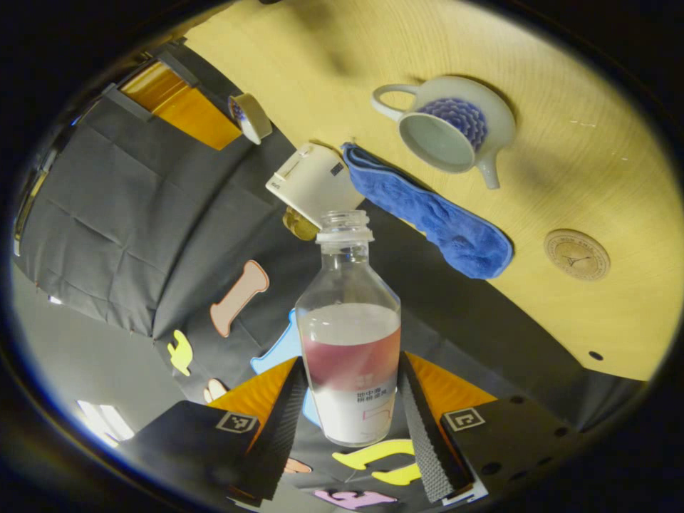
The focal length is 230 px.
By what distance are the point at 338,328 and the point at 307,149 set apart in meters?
0.46

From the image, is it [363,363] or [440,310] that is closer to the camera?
[363,363]

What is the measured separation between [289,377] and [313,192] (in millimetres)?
419

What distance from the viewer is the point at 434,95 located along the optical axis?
99 millimetres

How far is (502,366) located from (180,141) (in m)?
1.22

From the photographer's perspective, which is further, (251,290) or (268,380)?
(251,290)

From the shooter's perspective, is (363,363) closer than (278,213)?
Yes

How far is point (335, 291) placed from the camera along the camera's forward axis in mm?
113

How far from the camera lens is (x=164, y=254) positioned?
588 mm

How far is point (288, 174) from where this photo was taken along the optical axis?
44.6 centimetres

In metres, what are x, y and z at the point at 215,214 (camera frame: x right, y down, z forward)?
(-0.374, -0.143, 0.590)

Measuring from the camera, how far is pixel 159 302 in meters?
0.66

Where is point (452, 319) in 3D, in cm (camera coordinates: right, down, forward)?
(25.2, 16.3, 45.7)

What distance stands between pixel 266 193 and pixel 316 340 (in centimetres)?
58.2

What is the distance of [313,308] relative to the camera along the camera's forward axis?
0.369 ft

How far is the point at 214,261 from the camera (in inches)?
23.38

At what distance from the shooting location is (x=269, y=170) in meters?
0.59

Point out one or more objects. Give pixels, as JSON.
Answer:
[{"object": "tilted water bottle", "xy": [350, 343]}, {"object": "open teapot", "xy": [450, 132]}]
